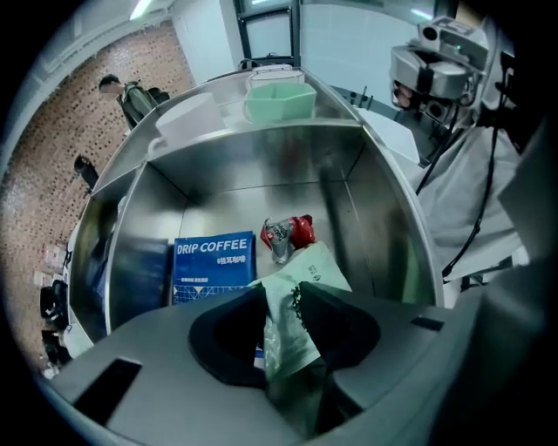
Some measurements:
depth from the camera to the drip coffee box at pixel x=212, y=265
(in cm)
12.1 centimeters.
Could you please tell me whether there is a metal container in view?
Yes, there is.
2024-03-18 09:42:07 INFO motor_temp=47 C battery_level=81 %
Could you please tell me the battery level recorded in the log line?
81 %
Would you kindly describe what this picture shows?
A gripper with dark fingertips is at a pale green packet in a metal bin that also holds a blue drip coffee box and a crumpled red and silver item, with a white cup and a green container beyond.
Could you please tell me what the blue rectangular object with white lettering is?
A box of drip coffee
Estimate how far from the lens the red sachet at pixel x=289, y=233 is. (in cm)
11.9 centimeters.
